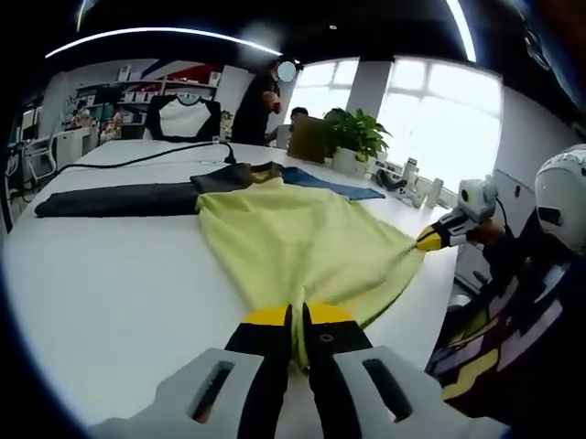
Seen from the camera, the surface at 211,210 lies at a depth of 0.22 m.
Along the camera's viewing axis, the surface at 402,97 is 2.02 m out.
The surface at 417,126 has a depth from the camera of 1.97 m.
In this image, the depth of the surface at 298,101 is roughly 3.69 m.
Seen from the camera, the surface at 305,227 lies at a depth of 0.25 m.
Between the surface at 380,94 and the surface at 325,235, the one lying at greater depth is the surface at 380,94.
